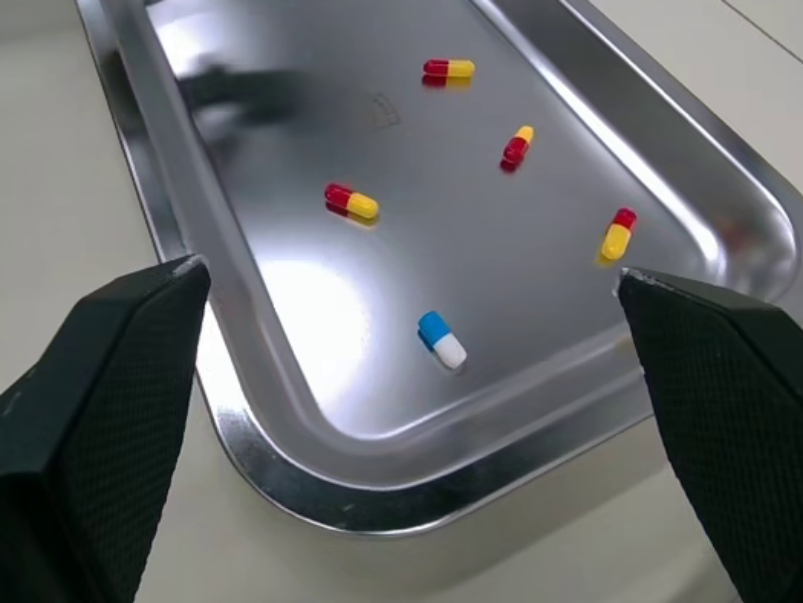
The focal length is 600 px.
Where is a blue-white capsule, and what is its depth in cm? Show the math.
Pixel: (433, 328)
Edge pixels: (423, 316), (459, 367)
Size in pixels = √((459 − 423)² + (367 − 316)²) = 62 px
True size ≈ 2.0 cm
Distance = focal length × true size ÷ size in pixels = 600 × 2.0 ÷ 62 = 19.4 cm
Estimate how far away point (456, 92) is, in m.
0.267
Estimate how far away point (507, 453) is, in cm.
15.3
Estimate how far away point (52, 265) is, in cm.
21.1
